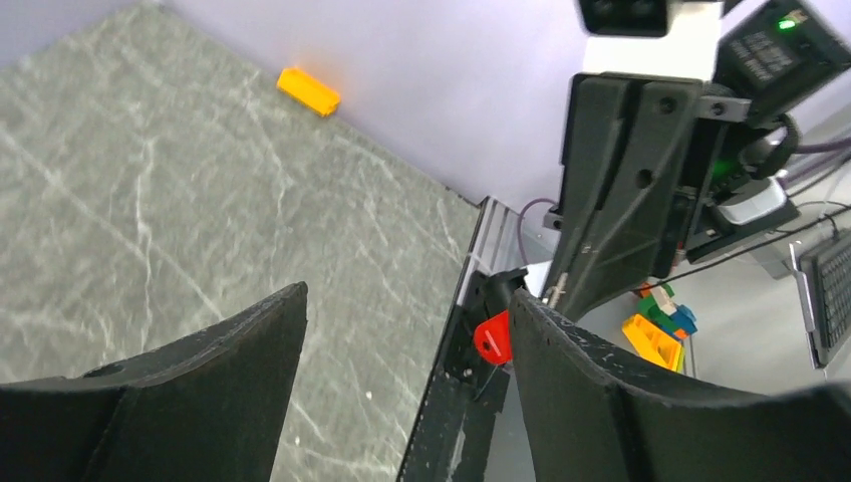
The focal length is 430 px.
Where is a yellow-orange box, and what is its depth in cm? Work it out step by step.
Position in the image: (307, 90)
Opposite edges: (280, 72), (337, 108)
Span in the image = sqrt((337 - 280)**2 + (108 - 72)**2) = 67 px
Actual span ~ 11.4 cm
Depth = focal length * actual span / span in the image = 430 * 11.4 / 67 = 73.2 cm
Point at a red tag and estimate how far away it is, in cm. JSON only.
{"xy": [490, 338], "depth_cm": 21.8}
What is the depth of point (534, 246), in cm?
88.8
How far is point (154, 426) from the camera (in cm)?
6.6
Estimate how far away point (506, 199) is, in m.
0.886
